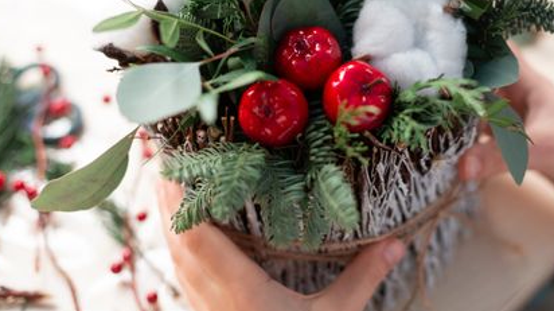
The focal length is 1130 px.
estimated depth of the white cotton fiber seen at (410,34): 0.597 metres
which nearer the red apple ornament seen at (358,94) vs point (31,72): the red apple ornament seen at (358,94)
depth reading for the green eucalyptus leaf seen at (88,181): 0.586 metres
